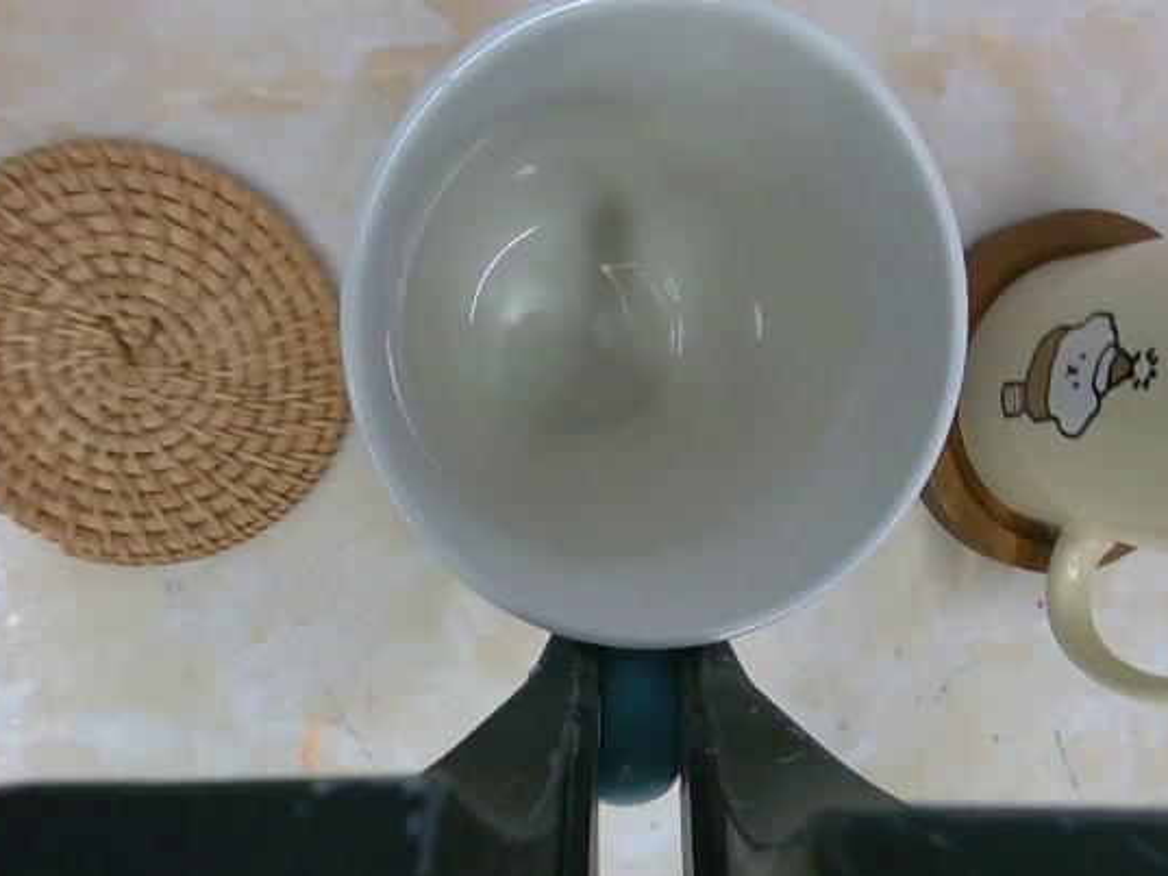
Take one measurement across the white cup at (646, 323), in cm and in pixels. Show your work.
Physical size: about 7.9 cm
Edge pixels: (342, 323), (964, 323)
Size in the image = 964 - 342 = 622 px
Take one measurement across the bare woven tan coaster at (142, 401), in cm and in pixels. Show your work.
Physical size: about 9.9 cm
Edge pixels: (142, 146), (142, 561)
Size in the image = 561 - 146 = 415 px
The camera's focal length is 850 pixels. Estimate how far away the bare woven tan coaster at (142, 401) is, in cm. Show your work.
Distance from the camera = focal length * physical size / size in the image = 850 * 9.9 / 415 = 20.3 cm
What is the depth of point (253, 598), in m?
0.22
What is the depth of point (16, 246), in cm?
19.4
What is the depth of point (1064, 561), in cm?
24.3
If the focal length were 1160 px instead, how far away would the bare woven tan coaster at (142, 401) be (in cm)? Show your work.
Distance from the camera = focal length * physical size / size in the image = 1160 * 9.9 / 415 = 27.7 cm
